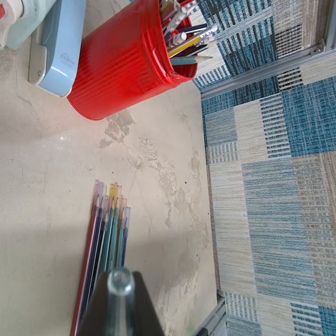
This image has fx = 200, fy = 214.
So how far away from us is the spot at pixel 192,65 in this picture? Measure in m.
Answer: Approx. 0.253 metres
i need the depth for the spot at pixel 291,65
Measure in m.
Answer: Approx. 0.759 metres
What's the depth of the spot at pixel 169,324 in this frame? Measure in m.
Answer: Approx. 0.414 metres
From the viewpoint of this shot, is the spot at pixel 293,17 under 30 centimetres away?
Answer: No
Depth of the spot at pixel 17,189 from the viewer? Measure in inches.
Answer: Approx. 7.1 inches
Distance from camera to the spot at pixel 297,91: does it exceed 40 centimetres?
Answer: Yes
